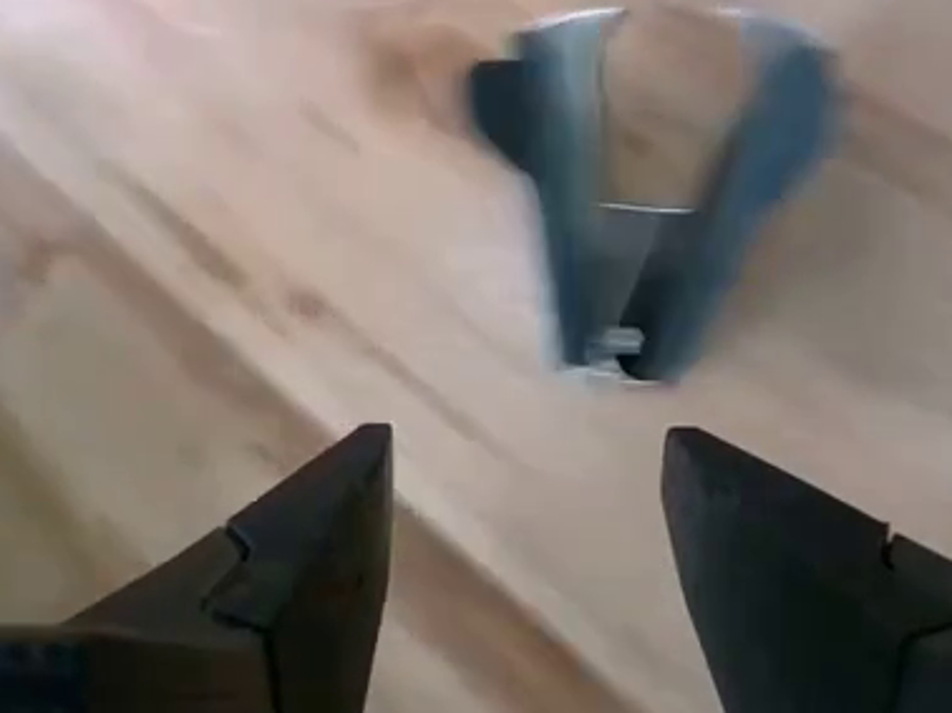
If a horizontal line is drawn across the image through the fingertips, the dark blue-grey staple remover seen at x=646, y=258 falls above it.
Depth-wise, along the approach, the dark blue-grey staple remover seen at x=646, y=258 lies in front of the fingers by 2.8 centimeters.
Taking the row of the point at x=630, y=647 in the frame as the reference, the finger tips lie above it.
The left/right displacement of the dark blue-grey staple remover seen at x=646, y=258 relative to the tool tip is 1.8 centimeters to the right.
